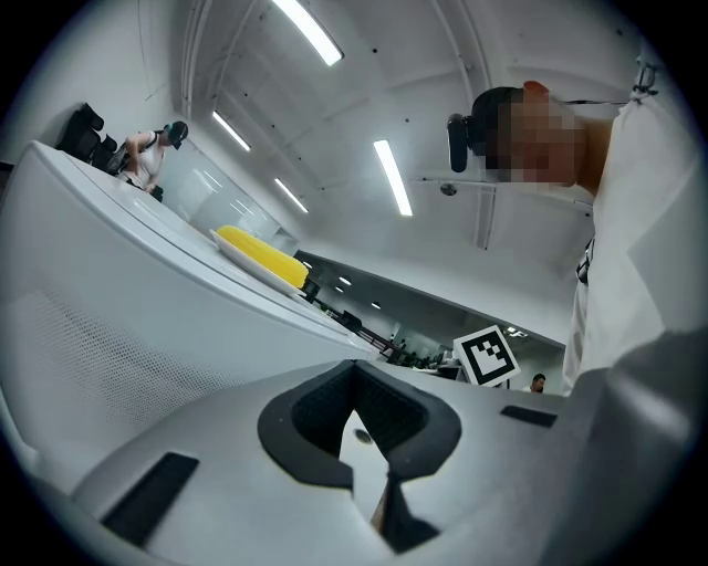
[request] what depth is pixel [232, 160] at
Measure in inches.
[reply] 136.9
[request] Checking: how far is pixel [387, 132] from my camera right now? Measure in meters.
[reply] 2.126
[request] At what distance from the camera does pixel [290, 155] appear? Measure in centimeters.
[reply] 369.0
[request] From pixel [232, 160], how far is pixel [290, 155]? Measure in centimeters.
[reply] 170.0
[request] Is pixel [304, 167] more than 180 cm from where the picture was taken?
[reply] yes
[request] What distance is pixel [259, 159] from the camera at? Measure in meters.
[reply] 3.968
